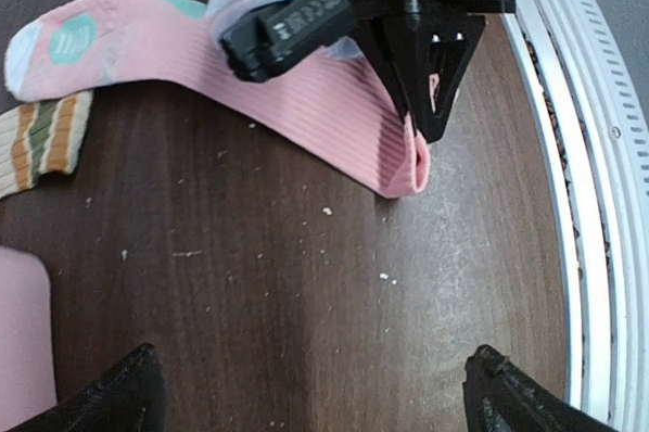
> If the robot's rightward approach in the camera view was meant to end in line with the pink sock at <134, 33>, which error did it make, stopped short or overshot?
overshot
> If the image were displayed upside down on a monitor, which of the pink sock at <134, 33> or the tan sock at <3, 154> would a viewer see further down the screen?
the pink sock
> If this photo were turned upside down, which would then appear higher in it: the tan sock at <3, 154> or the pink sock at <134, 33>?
the tan sock
